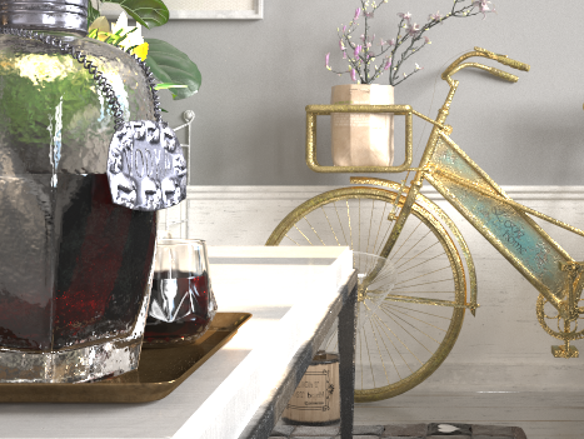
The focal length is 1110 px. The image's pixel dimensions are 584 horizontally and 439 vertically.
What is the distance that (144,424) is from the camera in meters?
0.65

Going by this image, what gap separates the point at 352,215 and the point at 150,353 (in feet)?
8.03

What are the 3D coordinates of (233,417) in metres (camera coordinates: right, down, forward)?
(-0.04, 0.13, 0.77)

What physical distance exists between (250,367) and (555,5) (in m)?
2.58

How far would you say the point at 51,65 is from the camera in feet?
2.33

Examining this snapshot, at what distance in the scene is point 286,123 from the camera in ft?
10.9

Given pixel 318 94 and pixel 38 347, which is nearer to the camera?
pixel 38 347

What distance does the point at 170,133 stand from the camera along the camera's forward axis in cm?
78

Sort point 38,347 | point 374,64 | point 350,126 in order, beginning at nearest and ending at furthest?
point 38,347 → point 350,126 → point 374,64

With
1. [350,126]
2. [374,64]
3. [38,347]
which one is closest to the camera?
[38,347]

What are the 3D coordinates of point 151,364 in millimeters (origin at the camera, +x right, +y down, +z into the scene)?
(-98, 102, 824)

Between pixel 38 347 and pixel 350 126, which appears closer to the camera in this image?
pixel 38 347

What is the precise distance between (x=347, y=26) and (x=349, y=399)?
60.6 inches

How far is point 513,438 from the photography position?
2.62 meters

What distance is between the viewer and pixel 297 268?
160 cm

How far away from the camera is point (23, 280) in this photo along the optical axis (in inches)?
28.1

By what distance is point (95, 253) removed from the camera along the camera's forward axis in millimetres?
732

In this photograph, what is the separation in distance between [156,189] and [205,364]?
0.49 feet

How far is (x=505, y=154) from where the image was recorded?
324 cm

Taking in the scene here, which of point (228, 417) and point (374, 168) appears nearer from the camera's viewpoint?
point (228, 417)

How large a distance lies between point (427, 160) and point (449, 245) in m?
0.24

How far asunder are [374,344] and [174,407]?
2.65 metres

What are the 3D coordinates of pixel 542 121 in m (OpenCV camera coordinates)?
(0.74, -0.29, 3.23)
